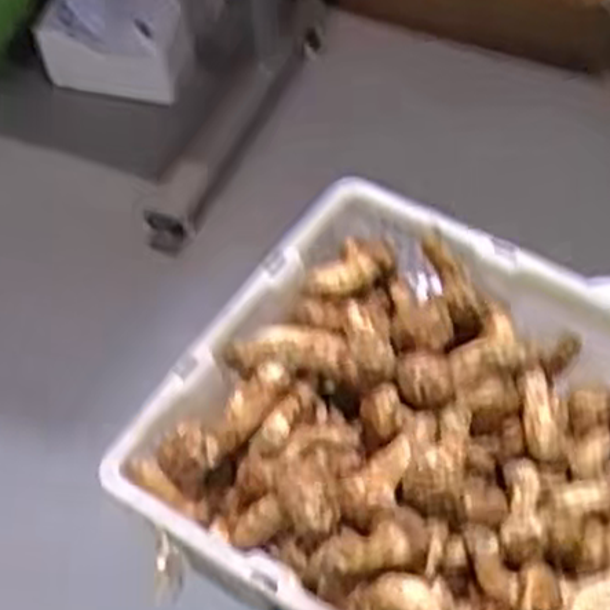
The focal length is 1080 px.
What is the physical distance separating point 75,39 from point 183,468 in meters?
1.390

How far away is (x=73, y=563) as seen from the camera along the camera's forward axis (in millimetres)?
1399

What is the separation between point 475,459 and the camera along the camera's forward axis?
2.921 ft

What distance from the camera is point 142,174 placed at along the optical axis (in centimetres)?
183.4

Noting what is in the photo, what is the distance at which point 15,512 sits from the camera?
4.702 feet

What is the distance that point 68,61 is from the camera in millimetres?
2099

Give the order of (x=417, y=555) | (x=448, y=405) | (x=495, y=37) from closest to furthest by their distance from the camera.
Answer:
(x=417, y=555), (x=448, y=405), (x=495, y=37)

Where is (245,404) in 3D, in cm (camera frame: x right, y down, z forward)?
(-4.7, 7.9, 86.4)

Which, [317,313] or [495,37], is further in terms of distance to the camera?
[495,37]

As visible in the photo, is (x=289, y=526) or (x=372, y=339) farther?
(x=372, y=339)

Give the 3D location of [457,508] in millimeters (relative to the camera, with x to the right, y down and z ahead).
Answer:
(118, 157, 822)

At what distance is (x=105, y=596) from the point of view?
1373mm

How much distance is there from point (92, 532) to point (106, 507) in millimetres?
38

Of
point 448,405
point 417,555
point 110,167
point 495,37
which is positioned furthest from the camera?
point 495,37

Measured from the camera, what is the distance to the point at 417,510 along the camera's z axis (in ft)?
2.661

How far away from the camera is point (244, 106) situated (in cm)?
204.7

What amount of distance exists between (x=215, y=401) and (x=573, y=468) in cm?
30.6

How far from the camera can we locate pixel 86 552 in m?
1.393

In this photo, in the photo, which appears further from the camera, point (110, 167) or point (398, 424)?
point (110, 167)

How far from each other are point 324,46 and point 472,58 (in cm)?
29.6

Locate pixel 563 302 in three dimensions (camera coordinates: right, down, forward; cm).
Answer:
(22.1, -0.2, 91.5)

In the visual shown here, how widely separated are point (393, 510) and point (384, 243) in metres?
0.278

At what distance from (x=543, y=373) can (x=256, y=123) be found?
3.966 ft
